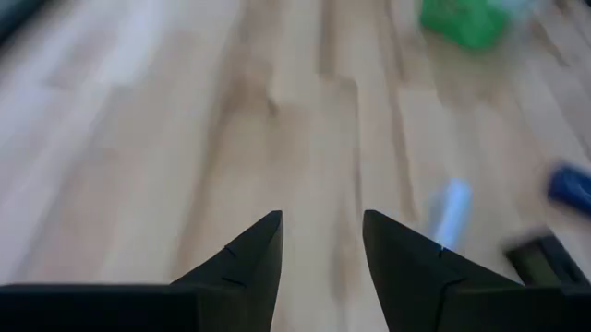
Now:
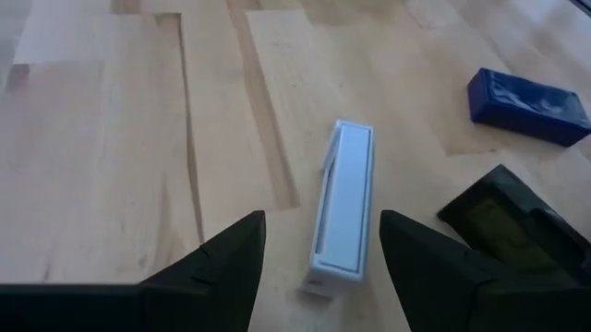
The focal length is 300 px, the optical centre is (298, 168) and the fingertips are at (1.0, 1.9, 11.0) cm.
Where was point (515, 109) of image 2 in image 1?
[579, 198]
